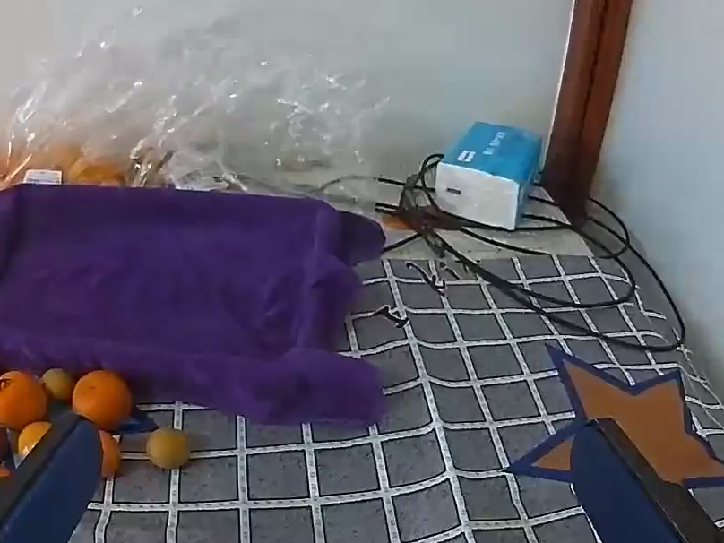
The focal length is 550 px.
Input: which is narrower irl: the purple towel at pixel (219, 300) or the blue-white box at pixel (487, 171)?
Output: blue-white box
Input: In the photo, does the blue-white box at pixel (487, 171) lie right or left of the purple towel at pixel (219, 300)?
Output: right
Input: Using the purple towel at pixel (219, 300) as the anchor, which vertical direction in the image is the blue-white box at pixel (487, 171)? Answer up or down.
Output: up
